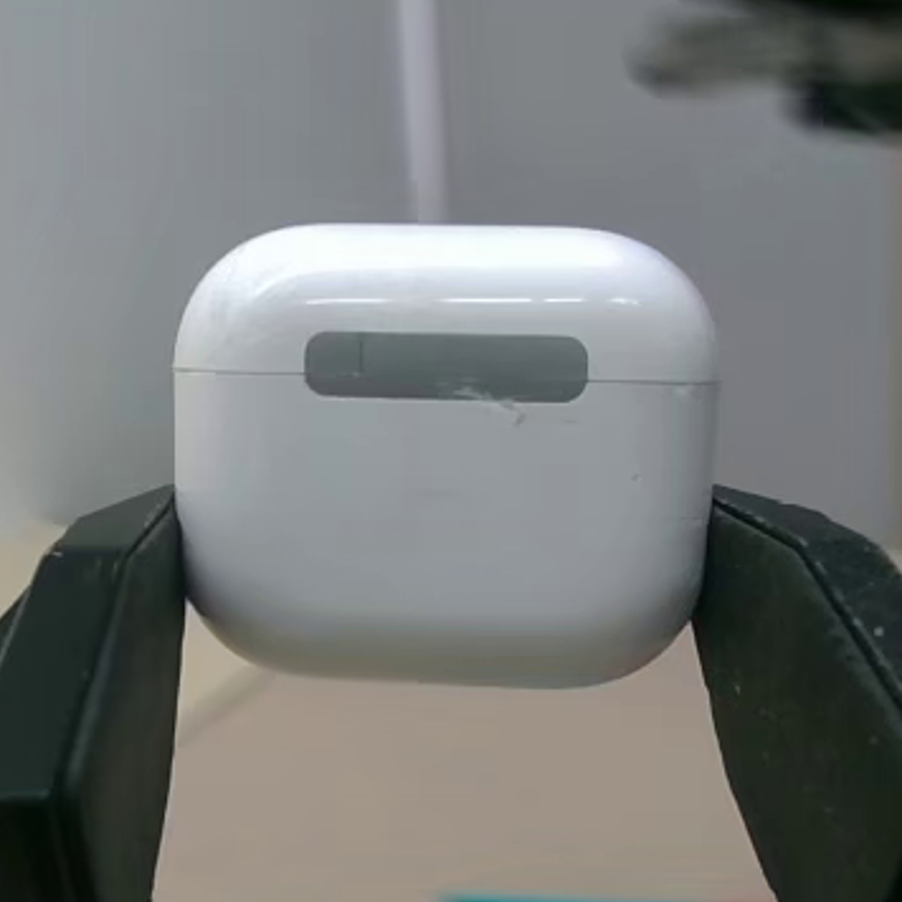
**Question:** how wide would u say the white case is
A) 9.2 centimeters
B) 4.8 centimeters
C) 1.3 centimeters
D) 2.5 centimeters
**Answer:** B

